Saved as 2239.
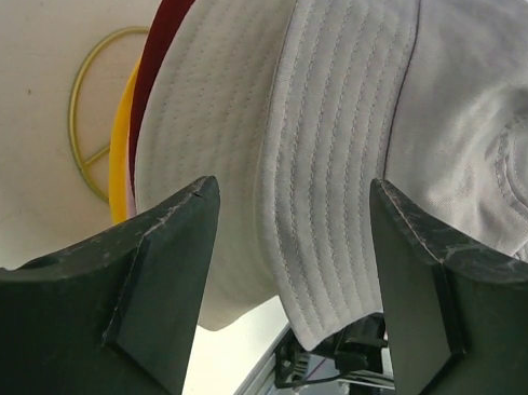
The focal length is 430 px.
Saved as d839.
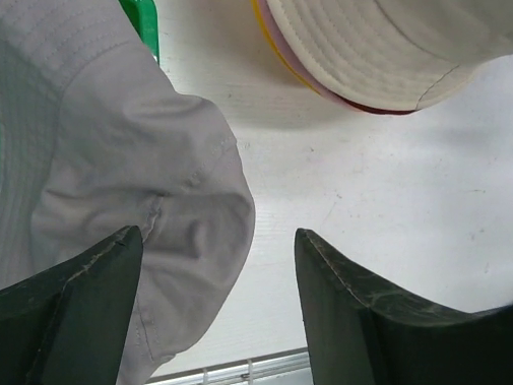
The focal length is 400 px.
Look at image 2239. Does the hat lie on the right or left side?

right

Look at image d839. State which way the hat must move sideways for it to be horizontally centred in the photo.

right

